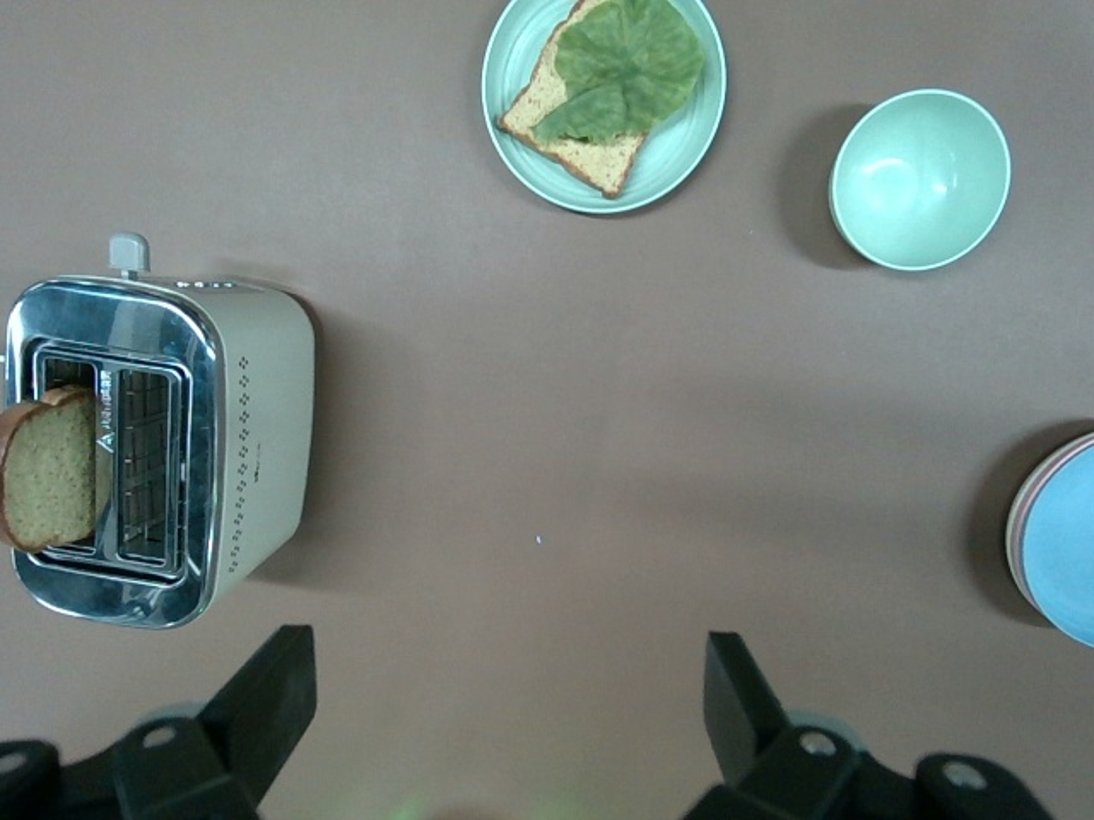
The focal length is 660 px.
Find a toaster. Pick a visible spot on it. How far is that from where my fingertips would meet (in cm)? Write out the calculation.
Where the fingertips would meet: pixel (510, 667), depth ≈ 16.4 cm
Toaster: pixel (199, 368), depth ≈ 44.0 cm
Ahead = object depth − fingertip depth = 44.0 − 16.4 = 27.6 cm
Right of the fingertips ≈ -22.6 cm
Down from the fingertips ≈ -9.5 cm
Straight-line distance = √(ahead² + right² + down²) = √(27.6² + (-22.6)² + (-9.5)²) = 36.9 cm
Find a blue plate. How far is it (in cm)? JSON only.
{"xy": [677, 144], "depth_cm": 55.1}
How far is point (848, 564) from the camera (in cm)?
62.6
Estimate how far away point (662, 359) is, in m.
0.598
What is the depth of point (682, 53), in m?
0.524
